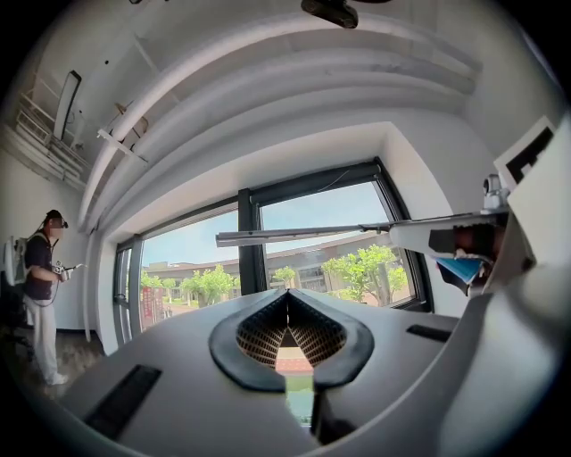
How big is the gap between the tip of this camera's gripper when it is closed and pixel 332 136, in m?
0.688

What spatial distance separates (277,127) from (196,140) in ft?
1.609

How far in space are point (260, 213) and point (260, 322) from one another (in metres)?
0.812

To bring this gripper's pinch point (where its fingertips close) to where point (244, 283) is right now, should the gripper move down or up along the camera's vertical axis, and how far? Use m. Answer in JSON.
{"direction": "down", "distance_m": 0.273}

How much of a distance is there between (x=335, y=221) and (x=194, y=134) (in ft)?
3.235

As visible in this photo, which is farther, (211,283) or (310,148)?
(211,283)

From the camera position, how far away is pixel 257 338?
0.067m

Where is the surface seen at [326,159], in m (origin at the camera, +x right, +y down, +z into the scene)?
(0.235, -0.369, 0.700)

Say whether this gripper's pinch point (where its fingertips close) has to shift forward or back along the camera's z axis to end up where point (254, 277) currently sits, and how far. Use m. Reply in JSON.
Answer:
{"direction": "forward", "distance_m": 0.583}

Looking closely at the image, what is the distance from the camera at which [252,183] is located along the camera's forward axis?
822 mm

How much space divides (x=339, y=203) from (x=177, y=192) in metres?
1.050

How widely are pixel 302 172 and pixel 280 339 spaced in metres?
0.820

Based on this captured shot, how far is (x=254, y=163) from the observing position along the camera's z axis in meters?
0.670

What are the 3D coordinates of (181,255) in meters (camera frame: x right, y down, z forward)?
(-0.943, 0.284, 1.032)

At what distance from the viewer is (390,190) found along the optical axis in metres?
0.625

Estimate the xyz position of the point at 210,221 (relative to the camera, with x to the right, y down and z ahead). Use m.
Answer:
(-0.621, -0.023, 1.027)

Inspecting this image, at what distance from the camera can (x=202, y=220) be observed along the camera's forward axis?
1048 millimetres

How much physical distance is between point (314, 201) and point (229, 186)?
0.550m

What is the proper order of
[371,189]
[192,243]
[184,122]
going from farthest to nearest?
1. [192,243]
2. [371,189]
3. [184,122]

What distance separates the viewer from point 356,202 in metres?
0.763

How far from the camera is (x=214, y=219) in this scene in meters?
1.019

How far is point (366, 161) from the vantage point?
2.382 ft

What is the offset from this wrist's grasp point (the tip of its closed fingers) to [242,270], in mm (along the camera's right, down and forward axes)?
(-250, 207, 604)

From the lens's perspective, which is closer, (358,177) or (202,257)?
(358,177)

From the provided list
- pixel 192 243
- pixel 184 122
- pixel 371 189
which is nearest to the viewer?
pixel 184 122

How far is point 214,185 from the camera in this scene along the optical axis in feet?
2.515
